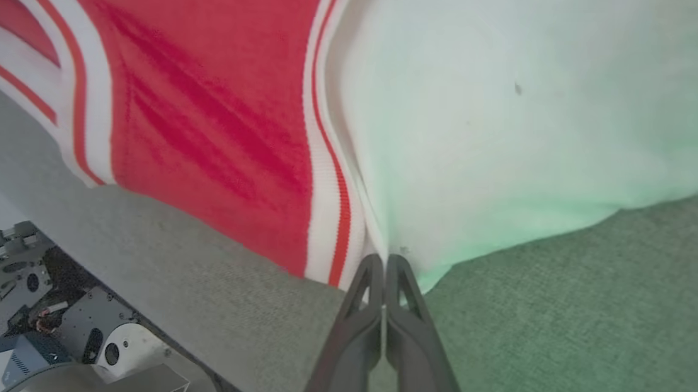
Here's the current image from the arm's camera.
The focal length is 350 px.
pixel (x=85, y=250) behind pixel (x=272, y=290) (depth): 0.03 metres
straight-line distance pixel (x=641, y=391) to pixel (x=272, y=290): 0.14 metres
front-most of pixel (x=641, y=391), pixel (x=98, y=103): pixel (x=641, y=391)
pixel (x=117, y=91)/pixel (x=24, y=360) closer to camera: pixel (x=117, y=91)
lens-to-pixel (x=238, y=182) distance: 0.14 metres
